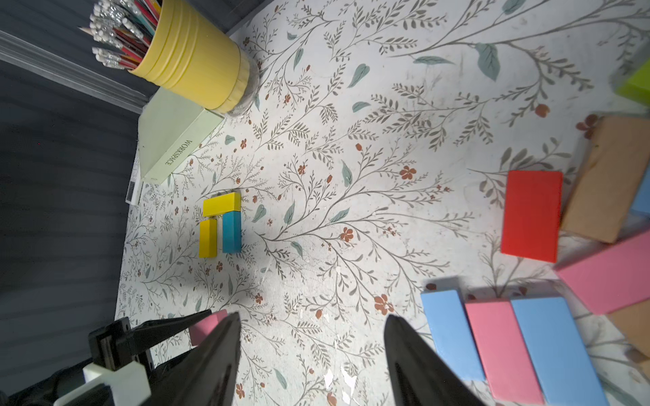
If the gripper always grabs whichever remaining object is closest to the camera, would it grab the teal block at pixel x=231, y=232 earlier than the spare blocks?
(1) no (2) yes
1
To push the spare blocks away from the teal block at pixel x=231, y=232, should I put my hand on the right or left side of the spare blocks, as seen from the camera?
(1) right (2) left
2
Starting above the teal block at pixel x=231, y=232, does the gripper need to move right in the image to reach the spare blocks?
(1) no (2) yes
2
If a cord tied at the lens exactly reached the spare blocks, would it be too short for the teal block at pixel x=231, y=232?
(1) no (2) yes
2
